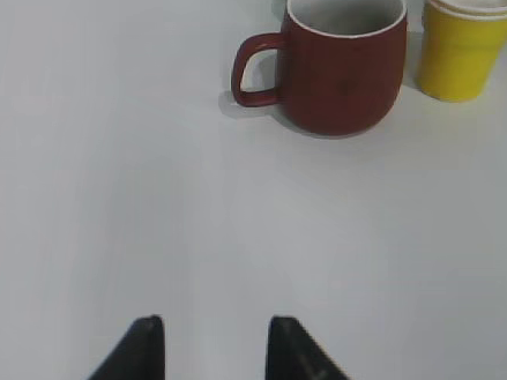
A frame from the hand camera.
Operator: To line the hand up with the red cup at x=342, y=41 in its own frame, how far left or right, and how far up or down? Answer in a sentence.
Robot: The alignment correction needed for the red cup at x=342, y=41 in gripper coordinates is 3.2 inches right and 1.7 inches up.
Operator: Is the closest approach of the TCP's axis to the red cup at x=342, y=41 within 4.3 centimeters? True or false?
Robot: false
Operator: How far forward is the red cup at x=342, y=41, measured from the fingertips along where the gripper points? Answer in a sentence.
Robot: For the fingertips to be even with the red cup at x=342, y=41, the arm must advance 10.0 inches.
